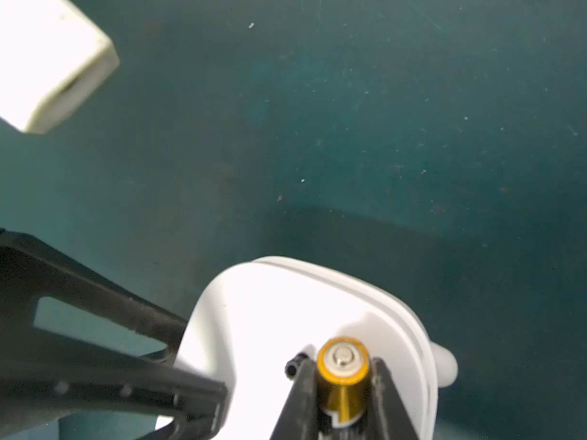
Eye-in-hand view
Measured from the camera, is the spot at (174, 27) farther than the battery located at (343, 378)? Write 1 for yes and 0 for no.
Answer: 1
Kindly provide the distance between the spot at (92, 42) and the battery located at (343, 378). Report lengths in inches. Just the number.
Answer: 3.9
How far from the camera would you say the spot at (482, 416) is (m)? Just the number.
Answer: 0.118
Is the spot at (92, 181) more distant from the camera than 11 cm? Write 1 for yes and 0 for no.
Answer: 1
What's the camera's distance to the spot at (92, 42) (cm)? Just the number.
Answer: 8.7
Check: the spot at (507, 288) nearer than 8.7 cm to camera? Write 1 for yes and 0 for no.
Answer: 0
